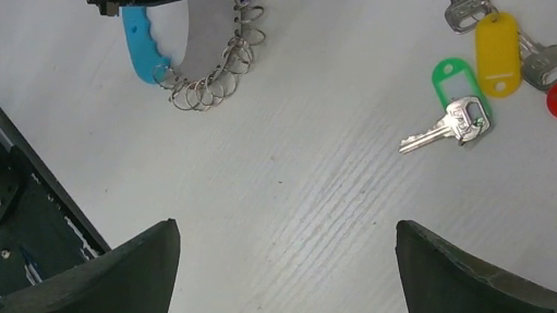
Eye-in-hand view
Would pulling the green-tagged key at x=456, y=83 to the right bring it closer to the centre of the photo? No
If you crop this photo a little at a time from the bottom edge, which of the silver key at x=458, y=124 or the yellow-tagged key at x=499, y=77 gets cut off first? The silver key
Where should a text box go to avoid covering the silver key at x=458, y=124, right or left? Left
